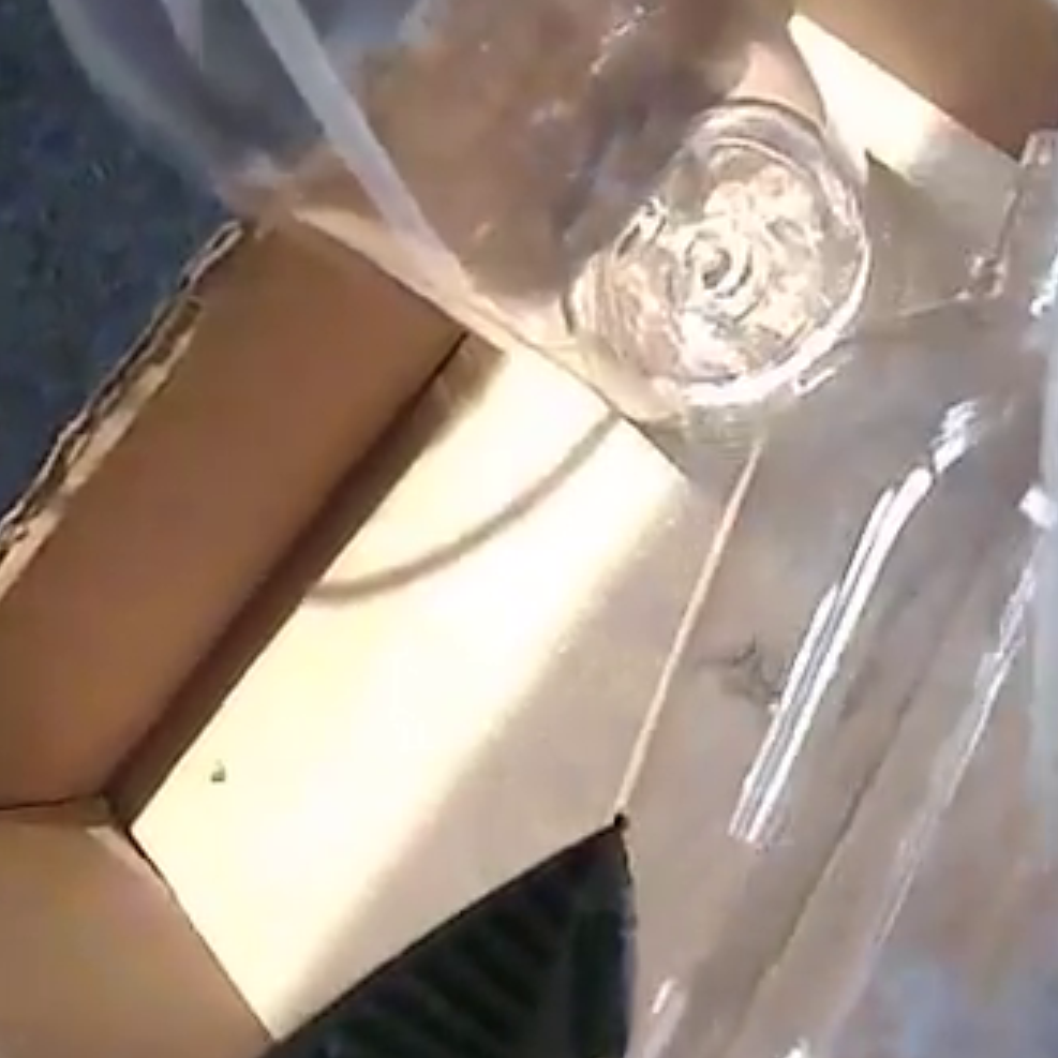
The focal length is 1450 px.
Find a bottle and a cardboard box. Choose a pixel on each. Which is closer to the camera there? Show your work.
Bottle: pixel (828, 805), depth ≈ 16.5 cm
Cardboard box: pixel (297, 660), depth ≈ 18.9 cm
Compare the depths: 16.5 < 18.9
Closer to the camera: bottle
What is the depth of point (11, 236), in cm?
21.1
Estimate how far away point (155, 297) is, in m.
0.20
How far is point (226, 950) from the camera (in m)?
0.19
